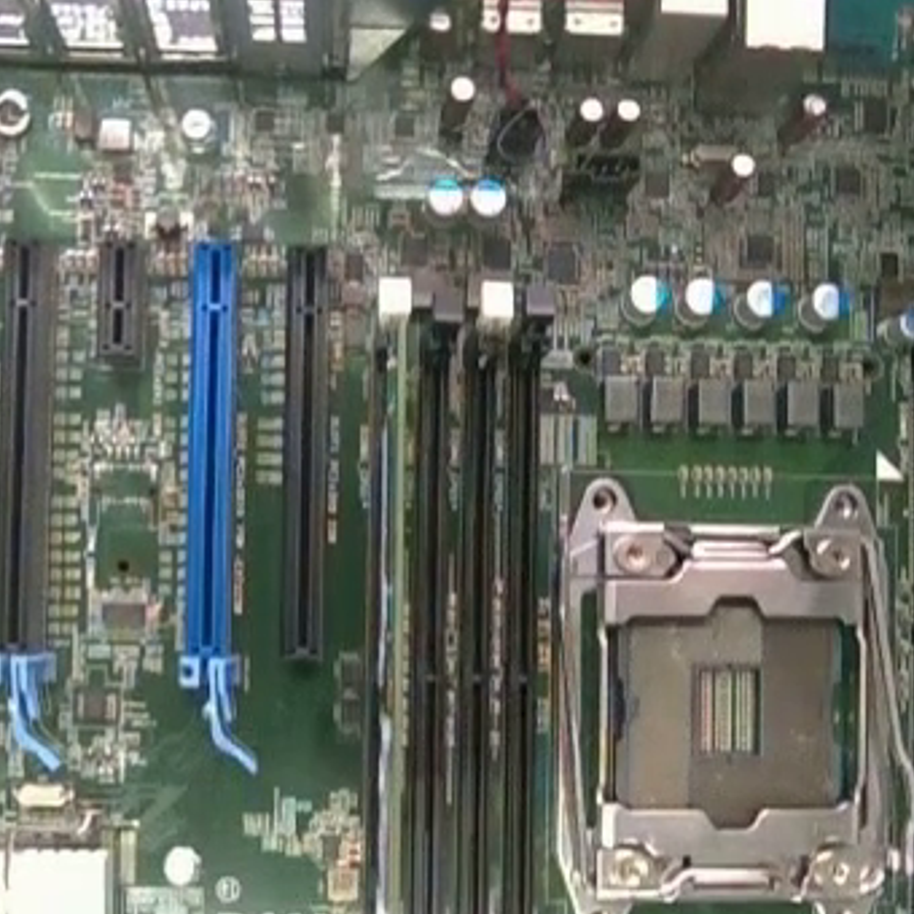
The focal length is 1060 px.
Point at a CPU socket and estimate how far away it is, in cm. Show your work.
Position in the image: (732, 756)
Edge pixels: (737, 525), (737, 901)
Apparent size = 901 - 525 = 376 px
Real size ≈ 8.3 cm
Depth = focal length · real size / apparent size = 1060 · 8.3 / 376 = 23.4 cm
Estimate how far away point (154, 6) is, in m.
0.216
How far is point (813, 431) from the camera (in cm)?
24.1
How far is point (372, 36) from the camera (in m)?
0.238
